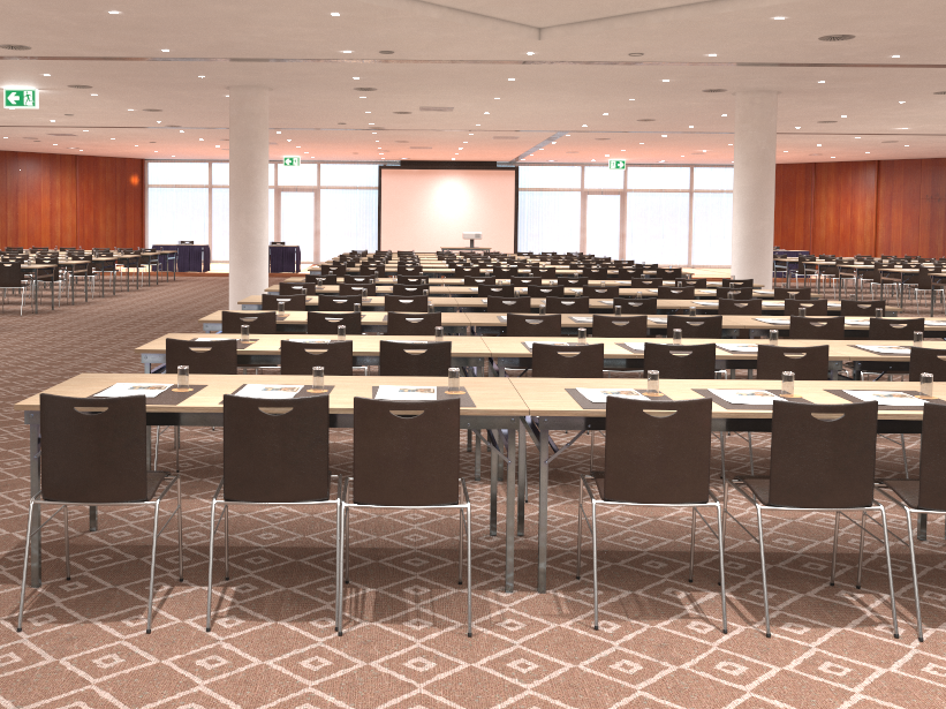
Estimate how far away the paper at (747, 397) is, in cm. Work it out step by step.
Edges: (708, 389), (785, 399)
Real size ≈ 36.8 cm
Size in pixels = √((785 - 708)² + (399 - 389)²) = 78 px
Focal length ≈ 1020 px
Depth = focal length × real size / size in pixels = 1020 × 36.8 / 78 = 481.2 cm
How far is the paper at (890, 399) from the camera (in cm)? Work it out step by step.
Edges: (848, 397), (925, 400)
Real size ≈ 36.8 cm
Size in pixels = √((925 - 848)² + (400 - 397)²) = 77 px
Depth = focal length × real size / size in pixels = 1020 × 36.8 / 77 = 487.5 cm
